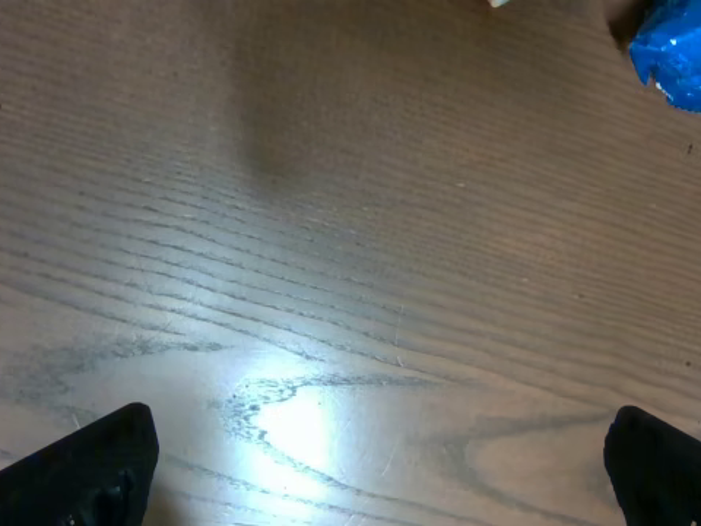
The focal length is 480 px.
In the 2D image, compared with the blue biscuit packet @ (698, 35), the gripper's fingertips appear lower.
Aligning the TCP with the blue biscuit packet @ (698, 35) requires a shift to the right.
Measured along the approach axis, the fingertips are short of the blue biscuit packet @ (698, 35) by 133 mm.
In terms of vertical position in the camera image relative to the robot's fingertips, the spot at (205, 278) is further up.
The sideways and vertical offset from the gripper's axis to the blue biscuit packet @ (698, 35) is 126 mm right and 72 mm up.
